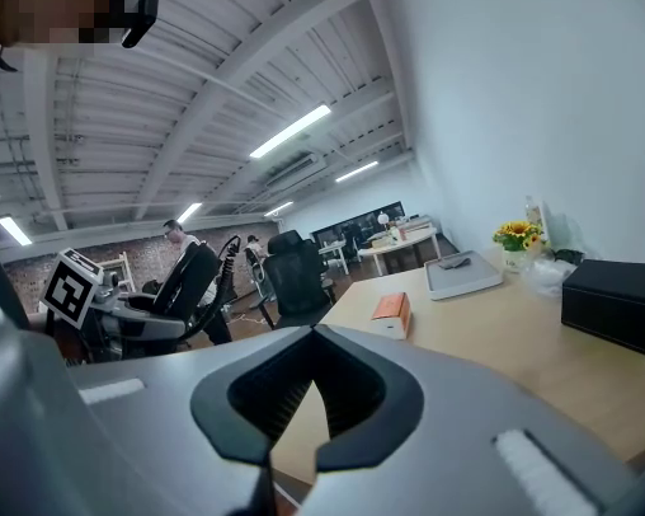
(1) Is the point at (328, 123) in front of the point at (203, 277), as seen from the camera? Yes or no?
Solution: no
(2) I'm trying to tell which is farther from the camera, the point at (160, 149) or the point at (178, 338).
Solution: The farther one is the point at (160, 149).
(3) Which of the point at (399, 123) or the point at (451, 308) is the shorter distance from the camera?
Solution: Closer: the point at (451, 308)
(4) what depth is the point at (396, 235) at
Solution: It's roughly 2.12 m from the lens.
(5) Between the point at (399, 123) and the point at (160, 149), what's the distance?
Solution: ~4.47 m
